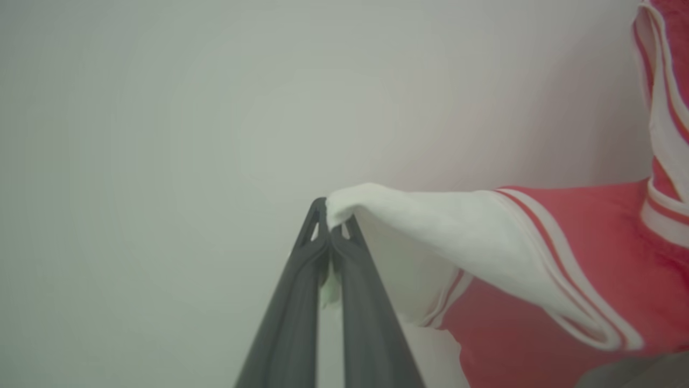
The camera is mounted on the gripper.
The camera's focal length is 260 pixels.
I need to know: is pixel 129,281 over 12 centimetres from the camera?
Yes
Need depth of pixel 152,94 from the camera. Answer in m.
0.234 metres
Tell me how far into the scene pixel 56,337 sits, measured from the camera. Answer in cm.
27.1 centimetres
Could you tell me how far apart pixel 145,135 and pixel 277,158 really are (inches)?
4.8 inches
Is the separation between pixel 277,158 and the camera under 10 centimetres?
No
